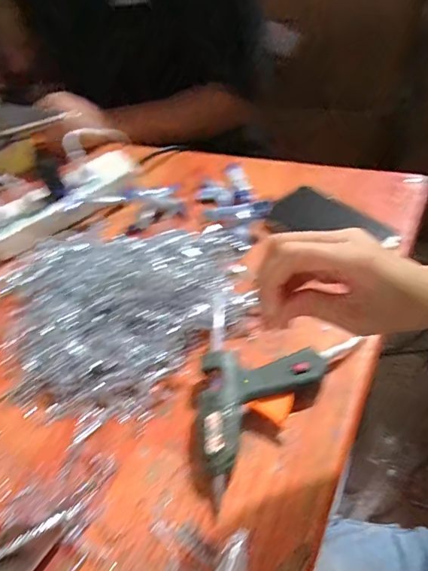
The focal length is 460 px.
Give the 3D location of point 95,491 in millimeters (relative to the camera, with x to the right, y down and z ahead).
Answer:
(-102, 176, 375)

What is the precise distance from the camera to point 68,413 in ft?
1.429

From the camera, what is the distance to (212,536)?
32.9cm

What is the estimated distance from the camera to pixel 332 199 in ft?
1.895

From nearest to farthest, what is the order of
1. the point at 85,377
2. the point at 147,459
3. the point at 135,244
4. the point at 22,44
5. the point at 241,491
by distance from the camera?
1. the point at 241,491
2. the point at 147,459
3. the point at 85,377
4. the point at 135,244
5. the point at 22,44

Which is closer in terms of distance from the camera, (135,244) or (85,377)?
(85,377)

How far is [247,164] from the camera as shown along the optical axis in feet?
2.333

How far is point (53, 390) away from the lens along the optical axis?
45.3cm

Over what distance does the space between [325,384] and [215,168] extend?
398mm

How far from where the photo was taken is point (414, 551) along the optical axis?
436mm

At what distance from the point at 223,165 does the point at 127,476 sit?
46.6 cm

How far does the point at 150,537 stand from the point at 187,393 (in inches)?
5.10

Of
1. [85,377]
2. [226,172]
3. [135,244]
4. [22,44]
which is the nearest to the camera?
[85,377]

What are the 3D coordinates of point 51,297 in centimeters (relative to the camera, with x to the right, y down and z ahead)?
(-18.3, 1.5, 52.4)

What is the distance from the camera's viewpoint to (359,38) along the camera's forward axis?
20.20 inches

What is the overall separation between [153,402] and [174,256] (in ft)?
0.500

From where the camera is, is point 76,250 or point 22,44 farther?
point 22,44

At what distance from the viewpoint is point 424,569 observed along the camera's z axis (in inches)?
16.32

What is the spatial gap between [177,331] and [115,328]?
6.1 cm

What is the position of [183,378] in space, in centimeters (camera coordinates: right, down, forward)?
(-2.9, 9.0, 43.5)

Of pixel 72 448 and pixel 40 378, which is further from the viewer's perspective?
pixel 40 378

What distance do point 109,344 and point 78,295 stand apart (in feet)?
0.243

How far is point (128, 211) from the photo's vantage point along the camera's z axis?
24.73 inches
